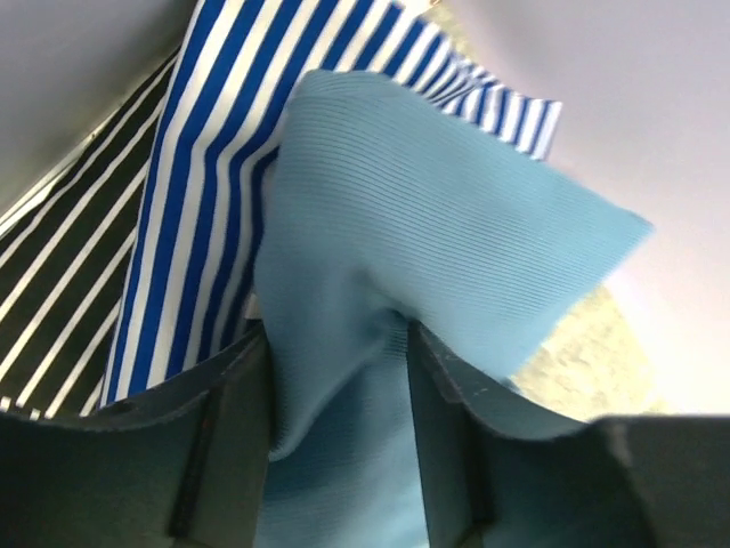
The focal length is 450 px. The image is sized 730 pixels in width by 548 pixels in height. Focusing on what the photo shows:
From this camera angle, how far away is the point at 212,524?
0.08m

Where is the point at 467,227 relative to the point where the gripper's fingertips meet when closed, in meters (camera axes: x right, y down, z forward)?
(0.041, -0.034, 0.003)

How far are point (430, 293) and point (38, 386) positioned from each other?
135mm

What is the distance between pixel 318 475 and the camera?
14.1 centimetres

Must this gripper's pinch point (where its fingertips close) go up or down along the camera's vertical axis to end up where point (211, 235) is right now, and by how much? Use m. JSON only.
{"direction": "up", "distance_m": 0.030}

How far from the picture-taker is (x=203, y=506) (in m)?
0.08

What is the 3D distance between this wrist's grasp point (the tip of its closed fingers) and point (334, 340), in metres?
0.01

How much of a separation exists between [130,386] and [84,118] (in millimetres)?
87

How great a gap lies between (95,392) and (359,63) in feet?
0.49

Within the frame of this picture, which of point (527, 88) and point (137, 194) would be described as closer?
point (137, 194)

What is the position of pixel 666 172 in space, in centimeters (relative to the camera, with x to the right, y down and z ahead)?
(15.0, -5.2, 21.9)

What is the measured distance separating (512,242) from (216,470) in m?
0.13

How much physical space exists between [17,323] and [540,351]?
0.907ft

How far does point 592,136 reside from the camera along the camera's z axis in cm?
23.4

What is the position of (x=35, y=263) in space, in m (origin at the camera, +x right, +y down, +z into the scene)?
(-0.109, -0.005, 0.146)

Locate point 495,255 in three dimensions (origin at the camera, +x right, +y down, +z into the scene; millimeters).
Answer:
(48, -8, 161)

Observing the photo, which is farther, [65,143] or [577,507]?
[65,143]

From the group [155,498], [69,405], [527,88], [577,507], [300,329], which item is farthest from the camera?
[527,88]

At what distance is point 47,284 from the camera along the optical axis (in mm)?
147

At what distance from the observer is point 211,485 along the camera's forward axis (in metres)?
0.08

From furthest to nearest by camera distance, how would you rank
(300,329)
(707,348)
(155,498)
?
1. (707,348)
2. (300,329)
3. (155,498)

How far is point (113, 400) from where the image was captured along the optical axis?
0.14 m

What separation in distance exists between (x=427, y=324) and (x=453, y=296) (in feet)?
0.04

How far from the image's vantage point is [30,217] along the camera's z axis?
14.8 cm

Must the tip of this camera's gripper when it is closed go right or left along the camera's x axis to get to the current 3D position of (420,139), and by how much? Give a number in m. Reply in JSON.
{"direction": "right", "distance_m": 0.024}

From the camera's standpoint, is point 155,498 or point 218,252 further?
point 218,252

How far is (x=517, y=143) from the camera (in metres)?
0.20
